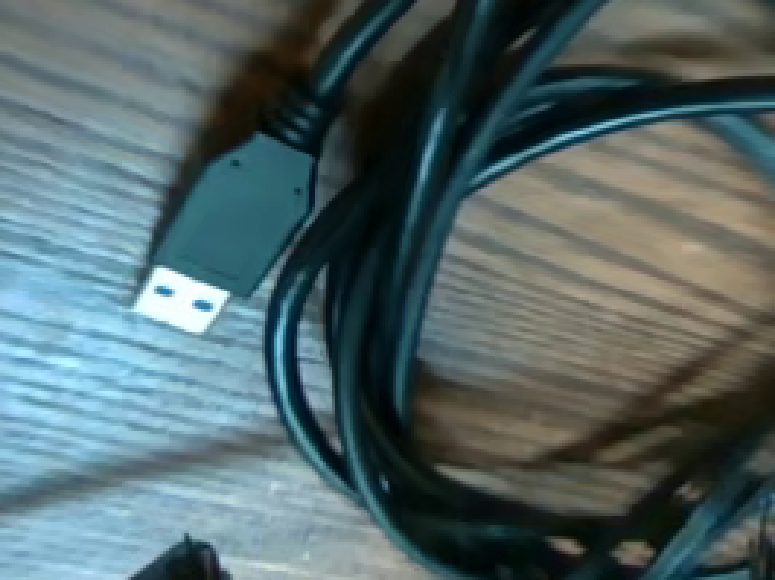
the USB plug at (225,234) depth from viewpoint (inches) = 5
